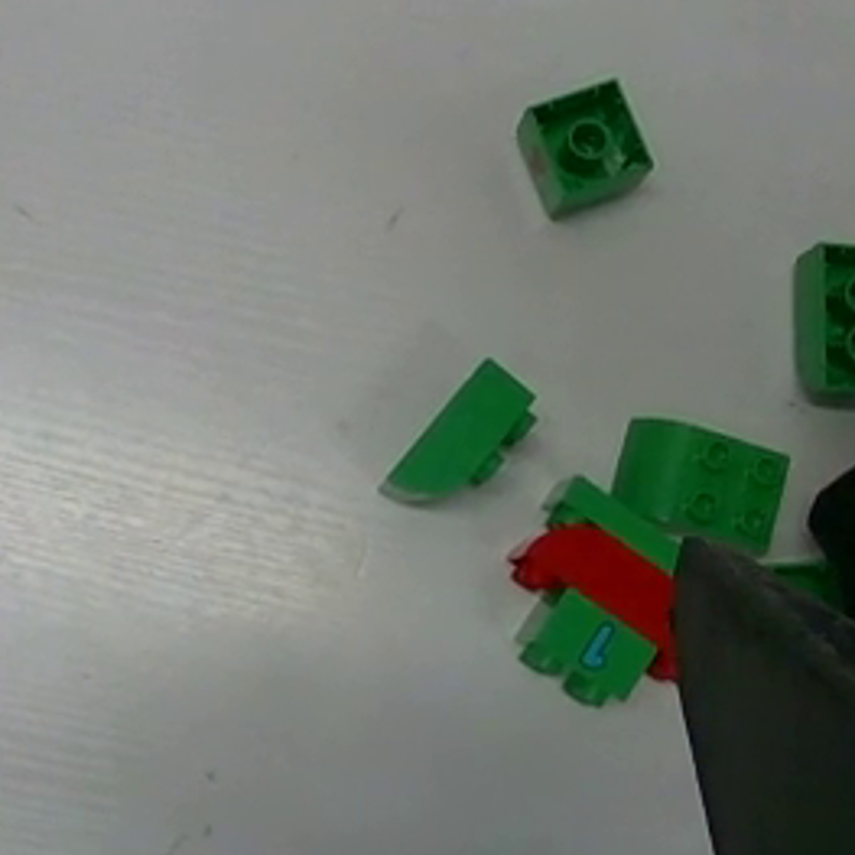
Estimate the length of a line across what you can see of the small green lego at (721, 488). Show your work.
Physical size ~ 4.9 cm
Edges: (618, 458), (777, 505)
Apparent size = sqrt((777 - 618)**2 + (505 - 458)**2) = 166 px
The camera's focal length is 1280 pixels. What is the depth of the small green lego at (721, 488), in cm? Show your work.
Distance = focal length * physical size / apparent size = 1280 * 4.9 / 166 = 37.8 cm
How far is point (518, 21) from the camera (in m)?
0.425
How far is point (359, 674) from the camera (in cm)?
38.6
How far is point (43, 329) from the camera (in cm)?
39.5
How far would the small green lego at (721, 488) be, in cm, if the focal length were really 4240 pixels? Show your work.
Distance = focal length * physical size / apparent size = 4240 * 4.9 / 166 = 125.2 cm
